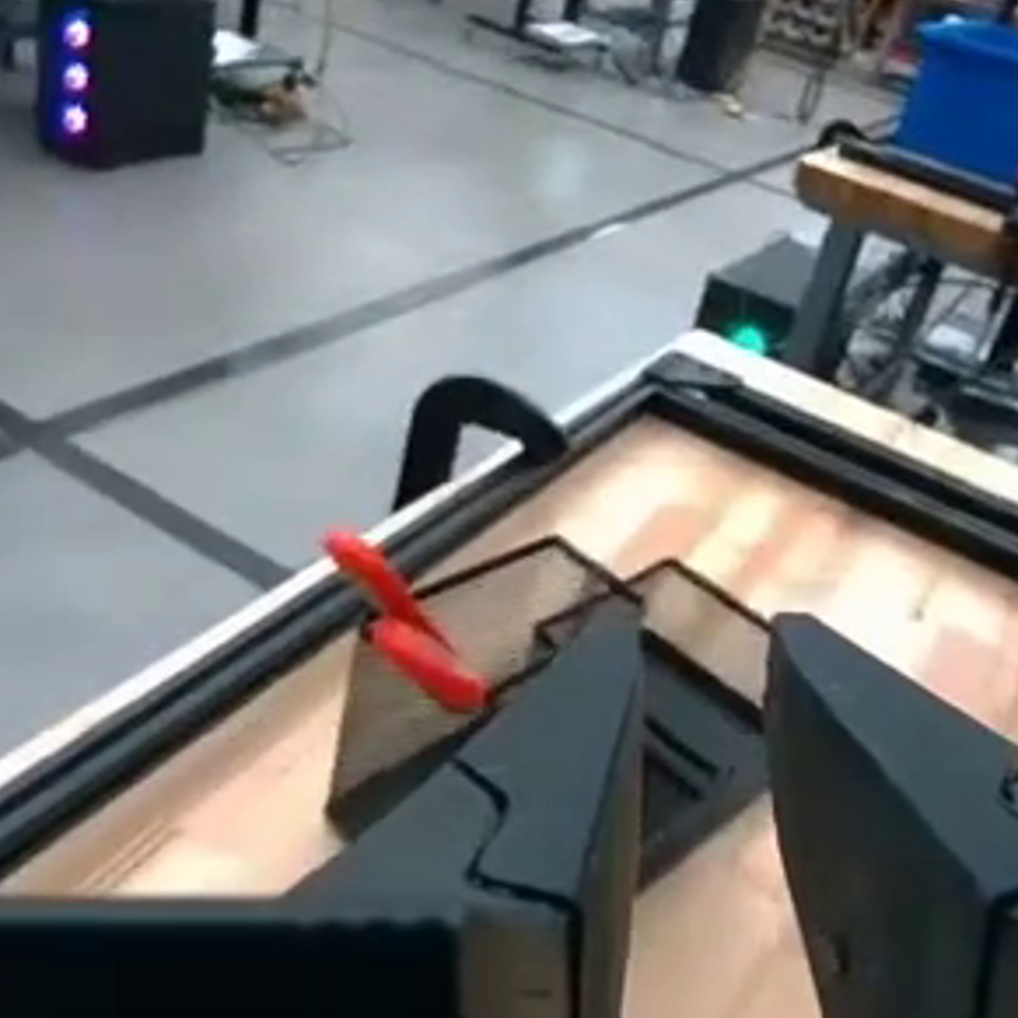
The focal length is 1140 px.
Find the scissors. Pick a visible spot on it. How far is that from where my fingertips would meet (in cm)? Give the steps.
Where the fingertips would meet: at (721, 676), depth ~ 11.0 cm
Scissors: at (411, 641), depth ~ 33.3 cm
Ahead = object depth - fingertip depth = 33.3 - 11.0 = 22.3 cm
Right of the fingertips ~ -7.0 cm
Down from the fingertips ~ 2.9 cm
Distance = sqrt(ahead**2 + right**2 + down**2) = sqrt(22.3**2 + (-7.0)**2 + 2.9**2) = 23.6 cm
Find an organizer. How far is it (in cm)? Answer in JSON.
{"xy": [512, 606], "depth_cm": 45.3}
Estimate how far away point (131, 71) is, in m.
3.24
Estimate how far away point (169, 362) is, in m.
2.44
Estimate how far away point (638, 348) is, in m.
3.13
